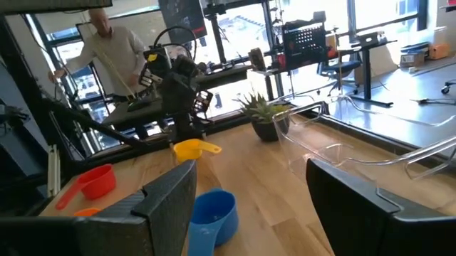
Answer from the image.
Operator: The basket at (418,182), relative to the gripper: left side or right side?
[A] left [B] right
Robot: [B] right
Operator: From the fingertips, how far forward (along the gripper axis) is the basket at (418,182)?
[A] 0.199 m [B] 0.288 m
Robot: [A] 0.199 m
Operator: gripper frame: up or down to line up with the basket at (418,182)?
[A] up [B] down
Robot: [B] down
